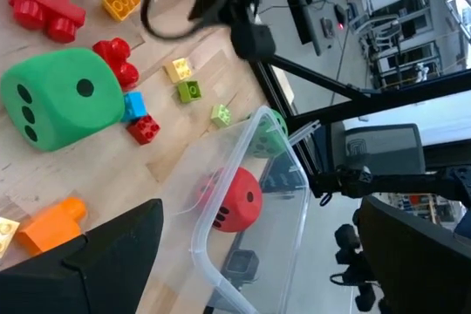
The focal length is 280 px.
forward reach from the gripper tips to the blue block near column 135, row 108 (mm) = 265
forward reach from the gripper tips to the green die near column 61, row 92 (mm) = 150
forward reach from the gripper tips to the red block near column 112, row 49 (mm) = 277
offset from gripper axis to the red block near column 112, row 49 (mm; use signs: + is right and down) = (-162, -65)
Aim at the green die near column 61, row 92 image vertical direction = up
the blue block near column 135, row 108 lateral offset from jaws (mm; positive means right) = -137
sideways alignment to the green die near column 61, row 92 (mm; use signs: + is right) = -160
